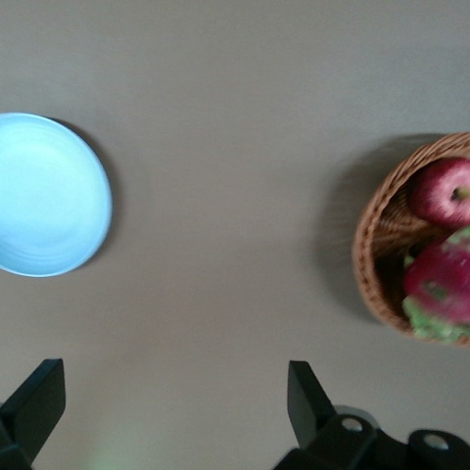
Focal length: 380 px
If the gripper's shell got scuffed by the apple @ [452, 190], which side, right or left in the camera's view, would the scuff least likely be on?
Left.
If we cropped this photo down to only its right half, would the apple still be in it?
Yes.
Which edge of the photo, right or left, is the wicker basket @ [389, 229] farther from?
Left.
